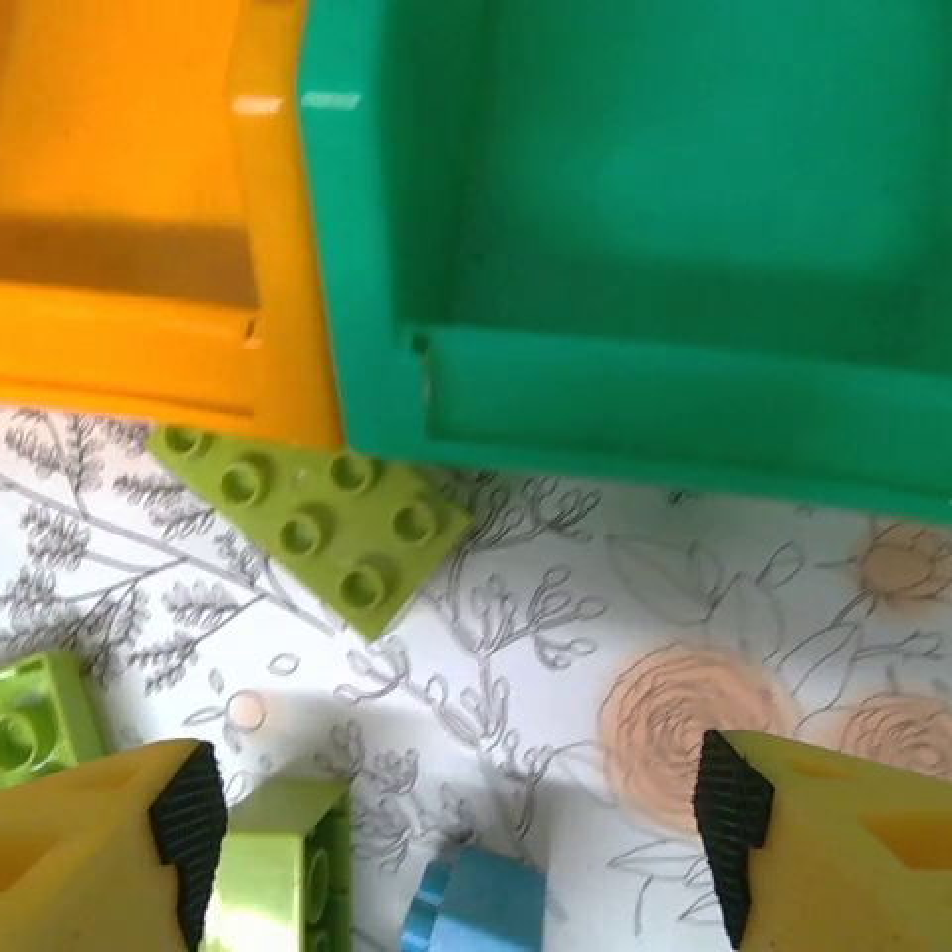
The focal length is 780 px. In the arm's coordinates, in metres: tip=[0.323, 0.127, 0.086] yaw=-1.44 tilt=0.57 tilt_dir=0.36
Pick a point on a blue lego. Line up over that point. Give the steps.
Blue lego: pixel (480, 901)
Where the gripper would land: (505, 682)
Offset right in the image: about -0.004 m
Offset up in the image: about -0.037 m
Image right, in the arm's axes = (cos(yaw), sin(yaw)) = (cos(-1.44), sin(-1.44)) = (0.130, -0.991)
Image up, in the arm's axes = (-sin(yaw), cos(yaw)) = (0.991, 0.130)
Move = offset right * image right + offset up * image up = -0.004 * (0.130, -0.991) + (-0.037) * (0.991, 0.130) = (-0.037, -0.001) m
Goal = tip + move = (0.323, 0.127) + (-0.037, -0.001) = (0.286, 0.126) m
Length of the move = sqrt((-0.037)^2 + (-0.001)^2) = 0.037 m
Lined up before the move (within 0.02 m)? 0.037 >= 0.02, so no
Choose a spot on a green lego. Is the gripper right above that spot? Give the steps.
Green lego: pixel (4, 728)
Where the gripper would land: (505, 682)
Offset right in the image: about -0.111 m
Offset up in the image: about -0.010 m
Image right, in the arm's axes = (cos(yaw), sin(yaw)) = (cos(-1.44), sin(-1.44)) = (0.130, -0.991)
Image up, in the arm's axes = (-sin(yaw), cos(yaw)) = (0.991, 0.130)
Move = offset right * image right + offset up * image up = -0.111 * (0.130, -0.991) + (-0.010) * (0.991, 0.130) = (-0.024, 0.109) m
Goal = tip + move = (0.323, 0.127) + (-0.024, 0.109) = (0.299, 0.236) m
Length of the move = sqrt((-0.024)^2 + 0.109^2) = 0.112 m
Lined up (within 0.02 m)? 0.112 >= 0.02, so no
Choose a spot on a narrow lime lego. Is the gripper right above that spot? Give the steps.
Narrow lime lego: pixel (354, 524)
Where the gripper would land: (505, 682)
Offset right in the image: about -0.028 m
Offset up in the image: about 0.033 m
Image right, in the arm's axes = (cos(yaw), sin(yaw)) = (cos(-1.44), sin(-1.44)) = (0.130, -0.991)
Image up, in the arm's axes = (-sin(yaw), cos(yaw)) = (0.991, 0.130)
Move = offset right * image right + offset up * image up = -0.028 * (0.130, -0.991) + 0.033 * (0.991, 0.130) = (0.029, 0.032) m
Goal = tip + move = (0.323, 0.127) + (0.029, 0.032) = (0.352, 0.159) m
Length of the move = sqrt(0.029^2 + 0.032^2) = 0.043 m
Lined up (within 0.02 m)? 0.043 >= 0.02, so no
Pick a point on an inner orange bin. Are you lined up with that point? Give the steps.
Inner orange bin: pixel (58, 193)
Where the gripper would land: (505, 682)
Offset right in the image: about -0.105 m
Offset up in the image: about 0.116 m
Image right, in the arm's axes = (cos(yaw), sin(yaw)) = (cos(-1.44), sin(-1.44)) = (0.130, -0.991)
Image up, in the arm's axes = (-sin(yaw), cos(yaw)) = (0.991, 0.130)
Move = offset right * image right + offset up * image up = -0.105 * (0.130, -0.991) + 0.116 * (0.991, 0.130) = (0.101, 0.119) m
Goal = tip + move = (0.323, 0.127) + (0.101, 0.119) = (0.424, 0.246) m
Length of the move = sqrt(0.101^2 + 0.119^2) = 0.156 m
Lined up (within 0.02 m)? 0.156 >= 0.02, so no
